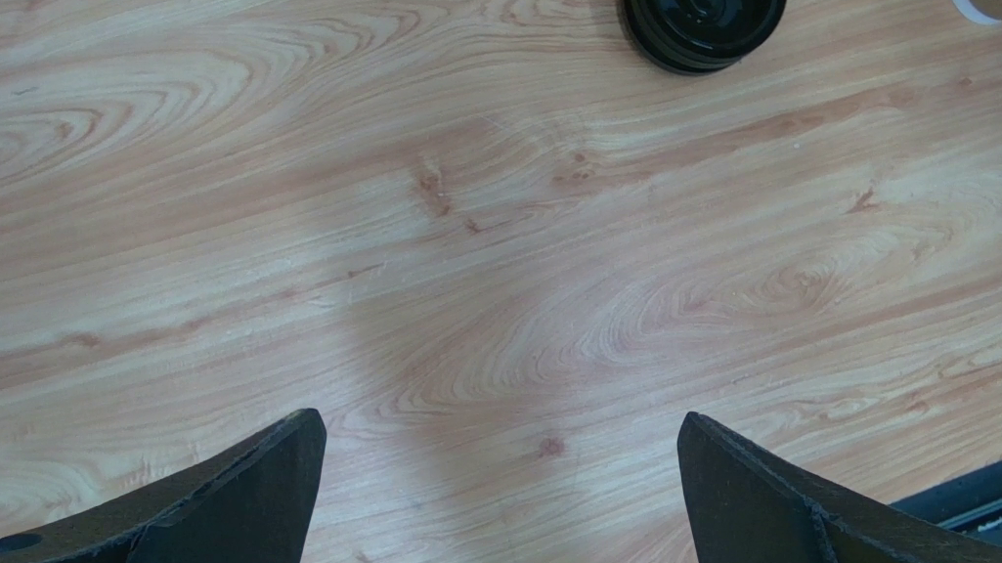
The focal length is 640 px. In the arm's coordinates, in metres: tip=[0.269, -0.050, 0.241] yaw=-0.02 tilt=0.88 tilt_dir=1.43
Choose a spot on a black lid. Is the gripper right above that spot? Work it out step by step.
Black lid: pixel (696, 28)
Going straight down, the gripper lands at: (447, 377)
Gap right in the image ≈ 0.141 m
Gap up in the image ≈ 0.205 m
Image right, in the arm's axes = (cos(yaw), sin(yaw)) = (cos(-0.02), sin(-0.02)) = (1.000, -0.020)
Image up, in the arm's axes = (-sin(yaw), cos(yaw)) = (0.020, 1.000)
Move = gap right × image right + gap up × image up = 0.141 × (1.000, -0.020) + 0.205 × (0.020, 1.000) = (0.145, 0.202) m
New position = tip + move = (0.269, -0.050) + (0.145, 0.202) = (0.414, 0.152) m
Distance to move = √(0.145² + 0.202²) = 0.249 m
Lined up (within 0.02 m)? 0.249 ≥ 0.02, so no
